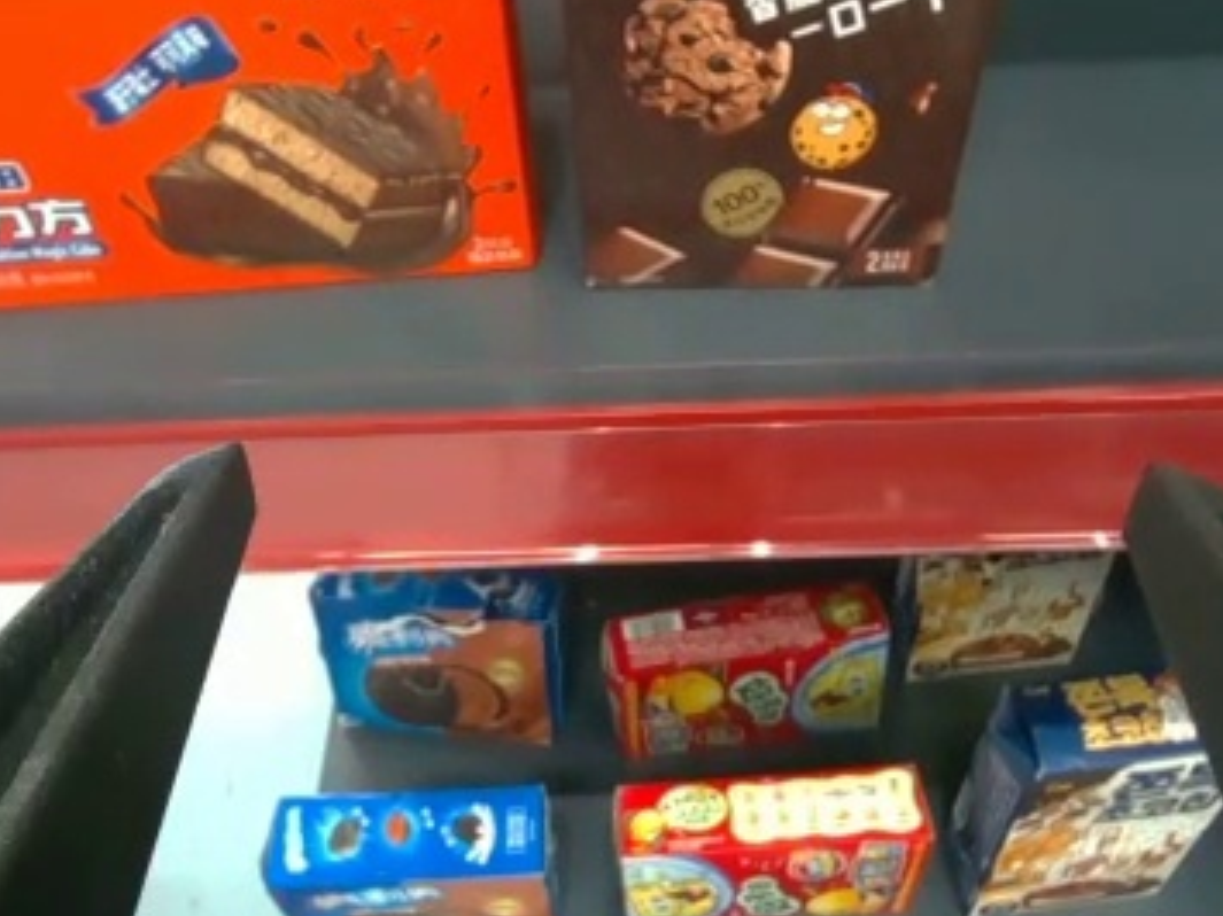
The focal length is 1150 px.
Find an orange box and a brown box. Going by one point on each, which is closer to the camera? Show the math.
Orange box: pixel (136, 111), depth ≈ 25.7 cm
Brown box: pixel (780, 43), depth ≈ 23.2 cm
Compare the depths: 23.2 < 25.7
Answer: brown box
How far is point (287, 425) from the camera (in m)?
0.266
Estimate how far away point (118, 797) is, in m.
0.095
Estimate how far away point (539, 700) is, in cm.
63.2
